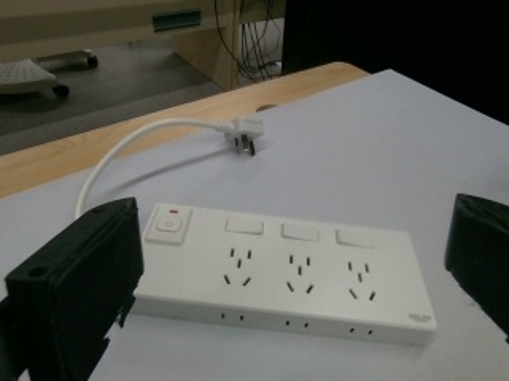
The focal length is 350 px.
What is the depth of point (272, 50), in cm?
190.4
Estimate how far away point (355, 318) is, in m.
0.227
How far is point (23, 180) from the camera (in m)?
0.354
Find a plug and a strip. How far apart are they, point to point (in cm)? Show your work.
Plug: pixel (247, 132), depth: about 36.4 cm
Strip: pixel (287, 275), depth: about 24.5 cm
Offset across the image: about 12.6 cm
Depth offset = 36.4 - 24.5 = 11.9 cm
Straight-line distance = sqrt(offset across the image^2 + depth offset^2) = sqrt(12.6^2 + 11.9^2) = 17.3 cm
